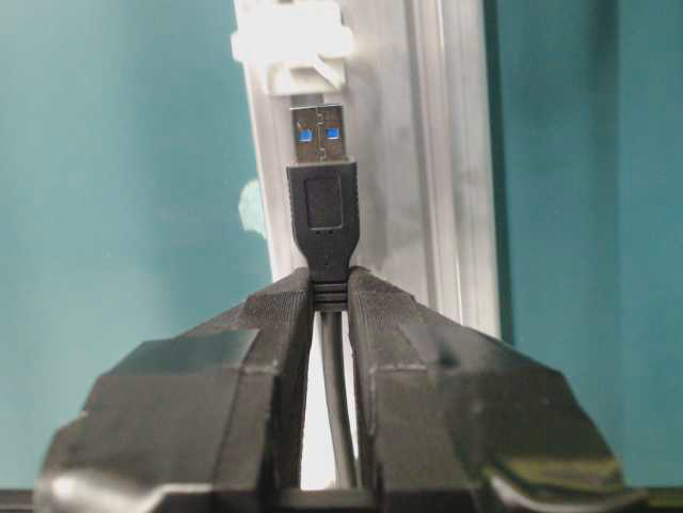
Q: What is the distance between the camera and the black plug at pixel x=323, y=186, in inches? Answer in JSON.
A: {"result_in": 6.1}
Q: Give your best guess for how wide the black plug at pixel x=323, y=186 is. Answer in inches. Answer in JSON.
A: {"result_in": 0.6}
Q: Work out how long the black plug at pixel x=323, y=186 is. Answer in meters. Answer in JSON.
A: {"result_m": 0.046}
